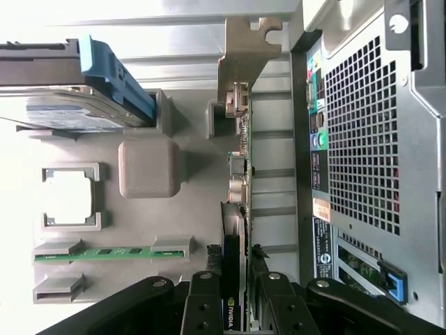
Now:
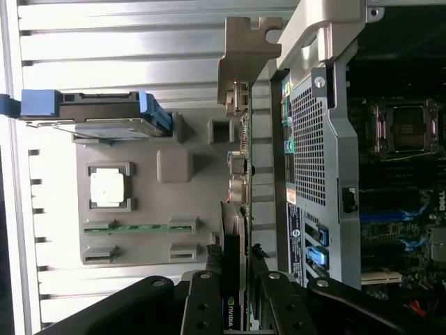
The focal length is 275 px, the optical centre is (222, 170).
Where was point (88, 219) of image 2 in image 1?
[42, 241]
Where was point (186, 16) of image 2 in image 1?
out of view
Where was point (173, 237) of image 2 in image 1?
[159, 266]
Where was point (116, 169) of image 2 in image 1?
[81, 173]
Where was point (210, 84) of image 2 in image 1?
[212, 58]
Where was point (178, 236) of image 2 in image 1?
[165, 265]
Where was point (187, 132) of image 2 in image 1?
[178, 123]
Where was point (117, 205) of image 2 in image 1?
[82, 221]
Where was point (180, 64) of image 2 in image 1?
[168, 31]
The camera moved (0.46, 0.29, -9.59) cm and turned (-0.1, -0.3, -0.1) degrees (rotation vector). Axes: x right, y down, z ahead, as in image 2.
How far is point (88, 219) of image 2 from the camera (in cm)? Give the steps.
In image 1: (42, 241)
Lens distortion: small
Without the rotation = (42, 241) rotated by (0.1, 0.3, 0.1) degrees = (44, 240)
Disparity in x = 44 - 88 = -44 px
Pixels from centre = 44 - 222 = -178 px
Depth = (focal length * move right - pixels from centre * move ahead) / disparity = (275 * 0.46 - (-178) * (-9.59)) / (-44) = (126.5 - 1707.02) / (-44) = -1580.52 / (-44) = 35.9 cm
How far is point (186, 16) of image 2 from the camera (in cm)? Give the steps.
In image 1: out of view, so can't triangulate
Estimated depth: about 37.1 cm
